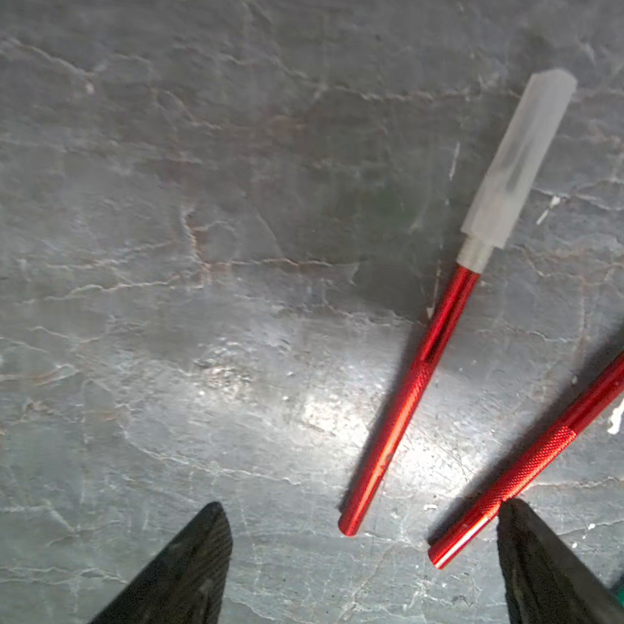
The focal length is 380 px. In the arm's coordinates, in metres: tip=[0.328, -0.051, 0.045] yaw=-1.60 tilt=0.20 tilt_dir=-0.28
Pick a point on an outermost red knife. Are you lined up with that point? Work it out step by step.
Outermost red knife: at (410, 394)
Where the gripper would land: (360, 446)
Error right in the picture ~ 0.015 m
Error up in the picture ~ 0.020 m
Picture right, in the arm's axes = (cos(yaw), sin(yaw)) = (cos(-1.60), sin(-1.60)) = (-0.029, -1.000)
Picture up, in the arm's axes = (-sin(yaw), cos(yaw)) = (1.000, -0.029)
Move = error right * picture right + error up * picture up = 0.015 * (-0.029, -1.000) + 0.020 * (1.000, -0.029) = (0.020, -0.016) m
Goal = tip + move = (0.328, -0.051) + (0.020, -0.016) = (0.348, -0.067) m
Distance to move = sqrt(0.020**2 + (-0.016)**2) = 0.026 m
Lined up (within 0.02 m)? 0.026 >= 0.02, so no
